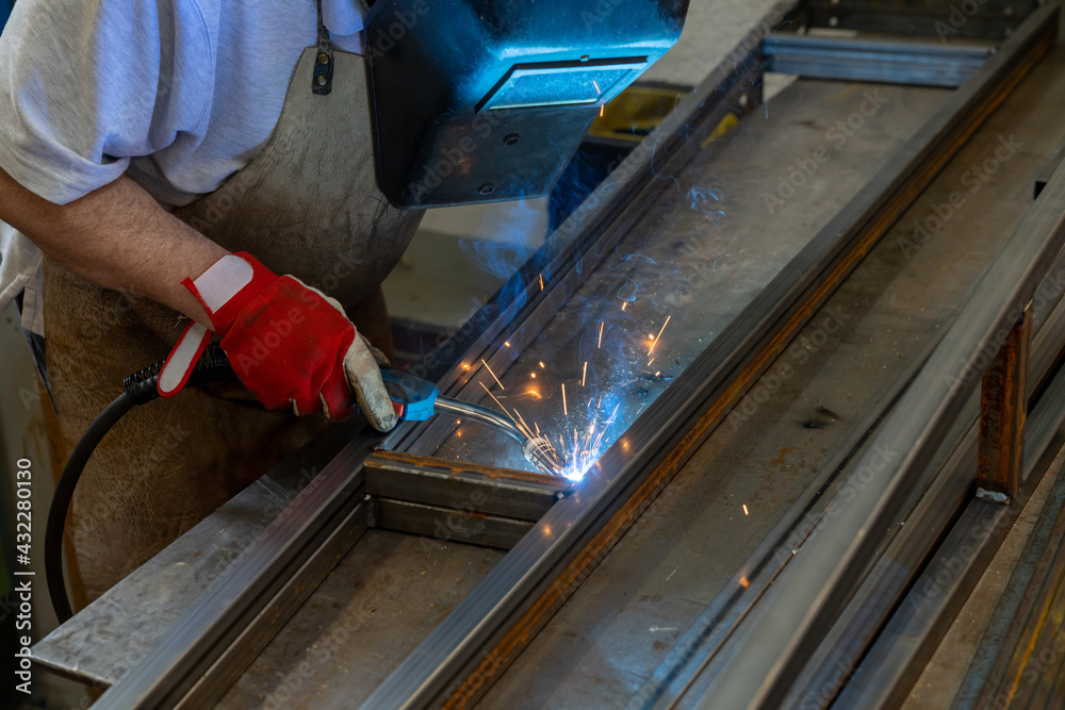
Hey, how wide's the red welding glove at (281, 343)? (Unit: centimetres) The red welding glove at (281, 343) is roughly 13.9 centimetres across.
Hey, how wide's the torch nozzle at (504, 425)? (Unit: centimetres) The torch nozzle at (504, 425) is roughly 1.7 centimetres across.
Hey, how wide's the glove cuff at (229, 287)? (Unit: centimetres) The glove cuff at (229, 287) is roughly 6.1 centimetres across.
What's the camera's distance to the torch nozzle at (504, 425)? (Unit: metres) Relative to the camera, the torch nozzle at (504, 425) sits at a depth of 1.811 metres.
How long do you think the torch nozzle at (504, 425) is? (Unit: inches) Judging from the image, the torch nozzle at (504, 425) is about 6.9 inches long.
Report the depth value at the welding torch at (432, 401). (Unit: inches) The distance from the camera to the welding torch at (432, 401) is 69.2 inches.
